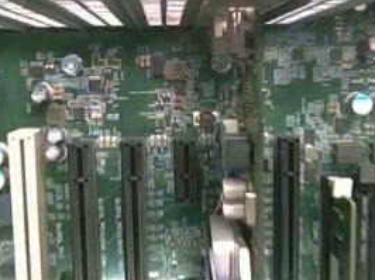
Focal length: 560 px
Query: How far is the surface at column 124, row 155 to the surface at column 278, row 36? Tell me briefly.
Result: Around 7.7 centimeters.
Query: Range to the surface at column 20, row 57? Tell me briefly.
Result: 21.7 centimeters.
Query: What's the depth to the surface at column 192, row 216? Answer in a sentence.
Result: The camera is 22.6 centimeters from the surface at column 192, row 216.
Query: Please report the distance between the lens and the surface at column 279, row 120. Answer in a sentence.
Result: Its depth is about 22.3 centimeters.
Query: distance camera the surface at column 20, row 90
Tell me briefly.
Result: Maybe 21.9 centimeters.
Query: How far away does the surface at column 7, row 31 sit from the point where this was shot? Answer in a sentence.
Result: It's roughly 21.6 centimeters from the lens.
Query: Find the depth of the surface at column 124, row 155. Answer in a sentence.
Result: Its depth is about 21.3 centimeters.
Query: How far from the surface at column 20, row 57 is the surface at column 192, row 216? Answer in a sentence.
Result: I get 9.2 centimeters.
